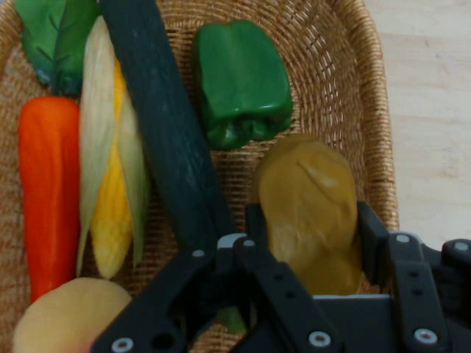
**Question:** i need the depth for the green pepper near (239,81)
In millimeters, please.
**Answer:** Close to 285 mm.

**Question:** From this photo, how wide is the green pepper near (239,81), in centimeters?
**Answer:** 5.9 cm wide.

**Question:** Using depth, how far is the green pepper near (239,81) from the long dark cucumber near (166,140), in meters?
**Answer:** About 0.061 m.

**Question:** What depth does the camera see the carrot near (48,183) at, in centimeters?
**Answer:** I'd estimate 29.3 cm.

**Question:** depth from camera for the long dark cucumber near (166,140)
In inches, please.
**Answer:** 10.7 in, roughly.

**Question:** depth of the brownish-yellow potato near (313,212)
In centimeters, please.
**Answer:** Estimated at 18.1 cm.

